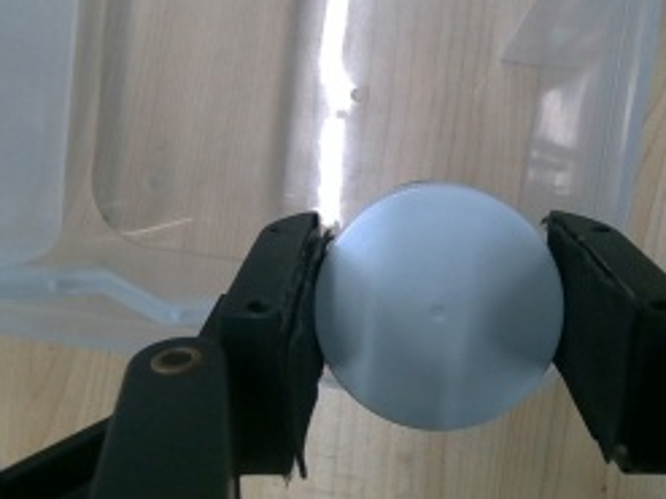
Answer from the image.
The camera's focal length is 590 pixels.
Say how far pixel <637, 238> is from the round grey ball at pixel <438, 306>. In cm, please. Round it.
Approximately 17 centimetres.

Is the round grey ball at pixel <438, 306> nearer to the camera than pixel <370, 106>, or the other way round?
The round grey ball at pixel <438, 306>.

I want to know how far pixel <249, 187> is from the camera. In cm, please. Round it.
Approximately 24 centimetres.

Tell me which of pixel <106, 365> and pixel <551, 20> sits nearer to the lens.
Pixel <551, 20>.

Between pixel <586, 368> and pixel <637, 238>, which is further from where the shot was taken?
Pixel <637, 238>.

Depth to pixel <478, 381>, please. In cm, please. Round it.
Approximately 9 centimetres.

Distance, pixel <249, 187> to pixel <370, 106>? In cm, please. Round it.
Approximately 6 centimetres.

